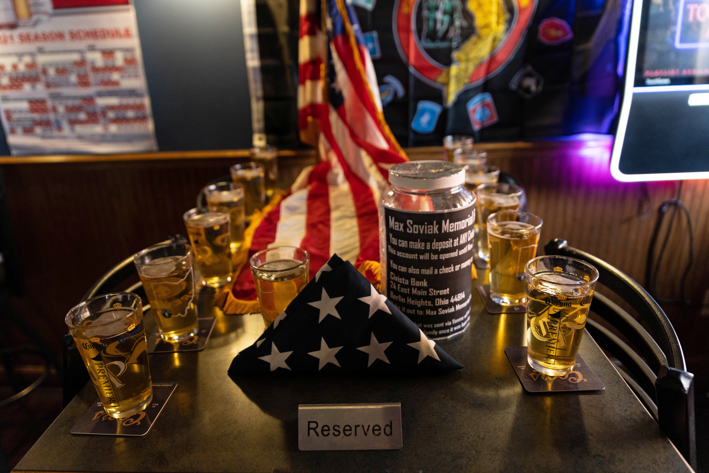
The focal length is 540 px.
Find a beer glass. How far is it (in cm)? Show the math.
Pixel: (114, 350)
Endpoints: (100, 296), (131, 414)
Span in the image = √((131 − 100)² + (414 − 296)²) = 122 px
Real span ≈ 14.3 cm
Distance = focal length × real span / span in the image = 540 × 14.3 / 122 = 63.3 cm
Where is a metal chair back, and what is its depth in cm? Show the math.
Pixel: (648, 351)
Endpoints: (559, 238), (695, 468)
Span in the image = √((695 − 559)² + (468 − 238)²) = 267 px
Real span ≈ 36.2 cm
Distance = focal length × real span / span in the image = 540 × 36.2 / 267 = 73.2 cm
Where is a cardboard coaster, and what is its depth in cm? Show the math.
Pixel: (126, 424)
Endpoints: (72, 432), (174, 388)
Span in the image = √((174 − 72)² + (432 − 388)²) = 111 px
Real span ≈ 13.0 cm
Distance = focal length × real span / span in the image = 540 × 13.0 / 111 = 63.2 cm
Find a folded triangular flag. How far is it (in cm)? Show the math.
Pixel: (342, 333)
Endpoints: (242, 350), (461, 365)
Span in the image = √((461 − 242)² + (365 − 350)²) = 220 px
Real span ≈ 27.6 cm
Distance = focal length × real span / span in the image = 540 × 27.6 / 220 = 67.7 cm
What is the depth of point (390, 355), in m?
0.674
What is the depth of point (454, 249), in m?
0.710
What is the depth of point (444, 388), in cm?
66.8
